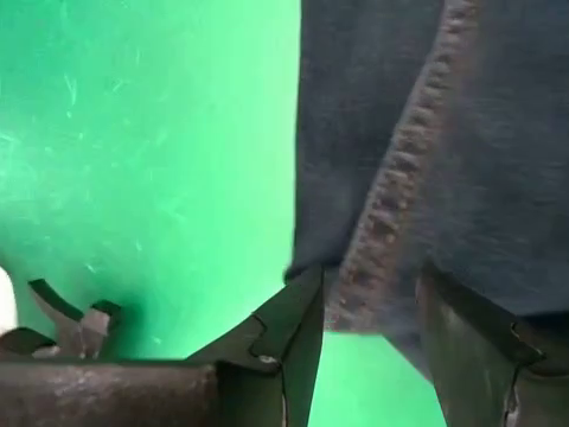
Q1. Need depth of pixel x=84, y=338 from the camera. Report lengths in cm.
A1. 20.8 centimetres

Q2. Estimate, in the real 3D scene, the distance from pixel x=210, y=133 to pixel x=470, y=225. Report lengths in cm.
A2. 12.8 centimetres

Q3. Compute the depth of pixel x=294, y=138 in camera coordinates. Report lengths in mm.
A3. 178 millimetres

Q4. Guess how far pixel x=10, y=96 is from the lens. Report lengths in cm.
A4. 23.0 centimetres

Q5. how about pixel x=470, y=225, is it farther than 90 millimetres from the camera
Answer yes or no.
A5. yes

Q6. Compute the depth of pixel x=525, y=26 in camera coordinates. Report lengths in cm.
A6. 13.0 centimetres

